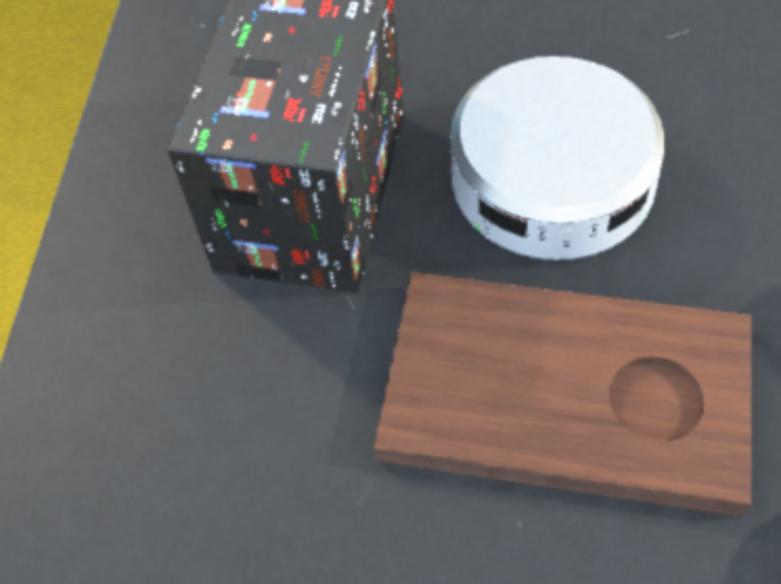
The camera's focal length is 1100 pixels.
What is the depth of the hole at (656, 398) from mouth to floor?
0.5cm
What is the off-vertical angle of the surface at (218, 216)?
0°
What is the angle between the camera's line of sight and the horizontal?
59°
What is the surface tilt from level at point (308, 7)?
0°
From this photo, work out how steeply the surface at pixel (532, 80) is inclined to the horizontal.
0°
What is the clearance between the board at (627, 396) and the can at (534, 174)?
1.8cm
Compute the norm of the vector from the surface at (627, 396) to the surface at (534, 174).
9.0cm
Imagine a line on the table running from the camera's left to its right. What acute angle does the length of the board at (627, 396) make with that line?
11°
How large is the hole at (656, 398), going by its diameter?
3.3cm
